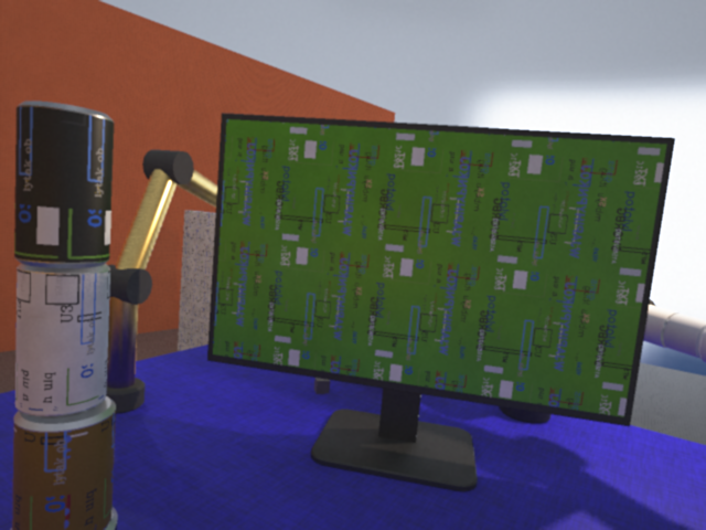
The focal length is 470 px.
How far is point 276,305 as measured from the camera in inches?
27.32

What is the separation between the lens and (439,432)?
2.377ft

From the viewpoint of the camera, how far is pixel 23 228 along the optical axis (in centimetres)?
35.4

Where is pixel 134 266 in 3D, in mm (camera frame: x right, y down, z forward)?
(-329, 2, 713)

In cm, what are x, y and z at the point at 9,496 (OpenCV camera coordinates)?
(-36.4, 24.5, 50.2)

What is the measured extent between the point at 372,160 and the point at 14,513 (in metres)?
0.527

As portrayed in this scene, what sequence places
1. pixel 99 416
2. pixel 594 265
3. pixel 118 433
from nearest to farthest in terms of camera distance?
1. pixel 99 416
2. pixel 594 265
3. pixel 118 433

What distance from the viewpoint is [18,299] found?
371 millimetres

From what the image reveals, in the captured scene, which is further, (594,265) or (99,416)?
(594,265)

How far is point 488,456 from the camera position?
2.241 ft

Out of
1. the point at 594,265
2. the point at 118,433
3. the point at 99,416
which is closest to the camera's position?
the point at 99,416

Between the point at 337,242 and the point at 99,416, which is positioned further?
the point at 337,242

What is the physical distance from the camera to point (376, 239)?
2.157ft

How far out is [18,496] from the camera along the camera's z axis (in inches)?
14.82

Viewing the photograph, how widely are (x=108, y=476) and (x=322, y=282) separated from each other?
354mm

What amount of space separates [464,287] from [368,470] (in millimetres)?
268

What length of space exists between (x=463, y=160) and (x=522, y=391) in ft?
1.044

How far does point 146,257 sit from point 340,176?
0.328 meters

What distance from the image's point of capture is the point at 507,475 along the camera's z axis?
636mm

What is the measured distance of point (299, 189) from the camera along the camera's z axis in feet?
2.204

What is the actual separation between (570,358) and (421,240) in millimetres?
248

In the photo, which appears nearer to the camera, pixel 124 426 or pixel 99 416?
pixel 99 416

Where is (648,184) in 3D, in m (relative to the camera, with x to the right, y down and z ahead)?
(0.365, -0.099, 0.587)
